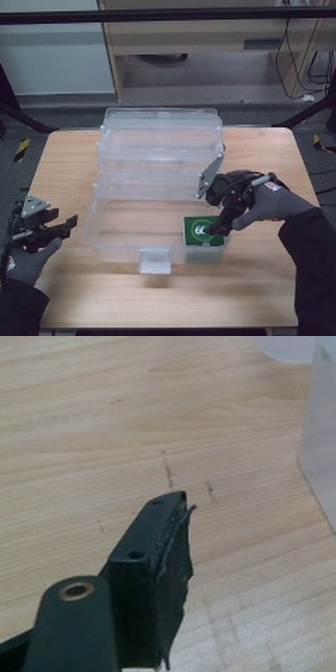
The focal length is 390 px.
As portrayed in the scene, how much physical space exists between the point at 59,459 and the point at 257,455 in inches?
4.80

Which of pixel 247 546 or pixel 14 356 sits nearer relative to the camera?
pixel 247 546

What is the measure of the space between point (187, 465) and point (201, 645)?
0.11 m

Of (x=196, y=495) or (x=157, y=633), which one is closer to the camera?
(x=157, y=633)

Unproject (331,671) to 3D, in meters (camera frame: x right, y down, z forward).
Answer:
(0.072, 0.074, 0.161)

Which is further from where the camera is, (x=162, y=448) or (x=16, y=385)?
(x=16, y=385)

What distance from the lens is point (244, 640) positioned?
0.18 metres

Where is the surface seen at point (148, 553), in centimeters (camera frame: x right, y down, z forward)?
(-0.3, 0.9, 7.6)

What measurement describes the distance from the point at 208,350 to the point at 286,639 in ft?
0.73

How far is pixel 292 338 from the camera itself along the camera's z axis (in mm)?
287

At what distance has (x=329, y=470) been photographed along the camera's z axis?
0.19 m

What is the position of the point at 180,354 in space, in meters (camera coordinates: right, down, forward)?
(0.010, -0.115, 0.298)

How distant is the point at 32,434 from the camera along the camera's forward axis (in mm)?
269

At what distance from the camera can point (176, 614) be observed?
91 millimetres

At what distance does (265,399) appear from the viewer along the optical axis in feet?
0.85

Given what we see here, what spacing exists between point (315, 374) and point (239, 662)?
5.45 inches

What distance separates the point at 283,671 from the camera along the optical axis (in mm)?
165

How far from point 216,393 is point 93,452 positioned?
3.65 inches

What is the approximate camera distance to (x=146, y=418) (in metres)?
0.26

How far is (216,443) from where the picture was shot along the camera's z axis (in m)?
0.24

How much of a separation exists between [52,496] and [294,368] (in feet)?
0.62

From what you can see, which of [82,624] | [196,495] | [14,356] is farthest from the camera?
[14,356]

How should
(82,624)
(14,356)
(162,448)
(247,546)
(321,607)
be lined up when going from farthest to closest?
(14,356), (162,448), (247,546), (321,607), (82,624)
